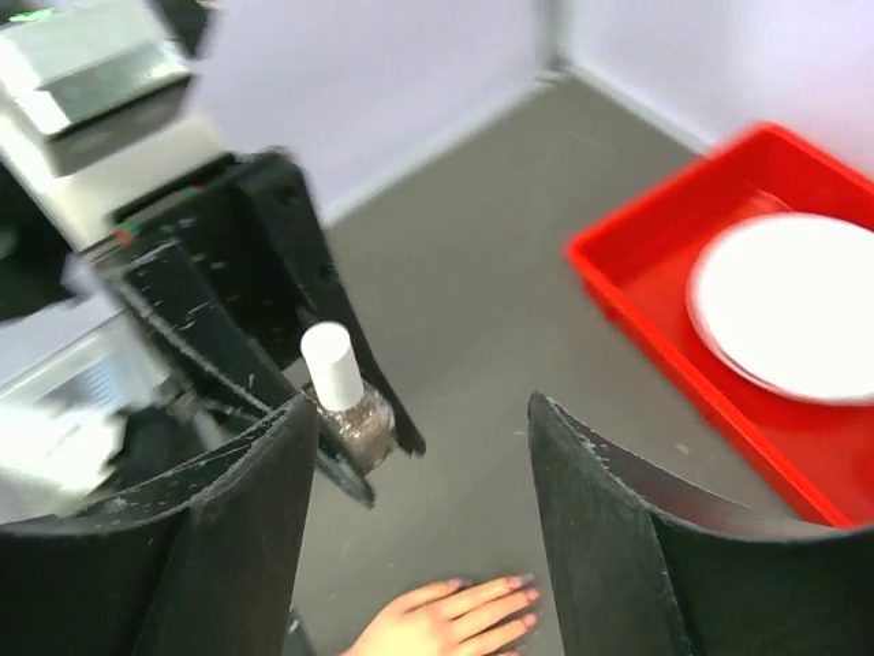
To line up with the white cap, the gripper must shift left.
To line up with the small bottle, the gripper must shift left.
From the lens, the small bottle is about 19.3 centimeters away.
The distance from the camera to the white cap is 17.1 centimeters.
